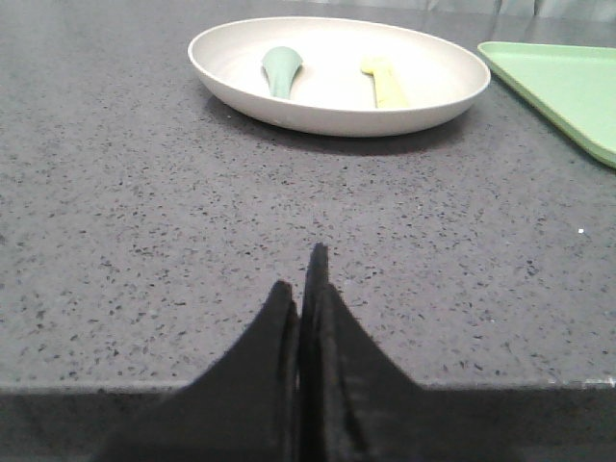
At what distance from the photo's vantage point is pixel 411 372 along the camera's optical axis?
0.159 metres

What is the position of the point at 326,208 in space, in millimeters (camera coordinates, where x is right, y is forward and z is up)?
(9, 240, 1)

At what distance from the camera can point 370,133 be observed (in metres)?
0.291

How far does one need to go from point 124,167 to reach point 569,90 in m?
0.373

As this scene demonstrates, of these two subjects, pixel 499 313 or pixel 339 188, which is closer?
pixel 499 313

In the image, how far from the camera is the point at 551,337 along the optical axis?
177 mm

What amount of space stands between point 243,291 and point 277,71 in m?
0.227

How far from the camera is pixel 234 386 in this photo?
0.233 feet

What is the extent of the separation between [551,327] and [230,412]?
0.514 feet

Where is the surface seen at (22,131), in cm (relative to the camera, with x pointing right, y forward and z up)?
(-17.3, 28.8, 4.7)

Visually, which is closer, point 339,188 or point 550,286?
point 550,286

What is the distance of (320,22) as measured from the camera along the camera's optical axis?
17.73 inches

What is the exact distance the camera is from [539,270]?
0.209 m

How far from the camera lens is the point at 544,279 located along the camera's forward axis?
20.4cm

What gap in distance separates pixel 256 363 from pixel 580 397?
0.447 feet

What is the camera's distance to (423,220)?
236mm

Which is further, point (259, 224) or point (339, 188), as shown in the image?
point (339, 188)
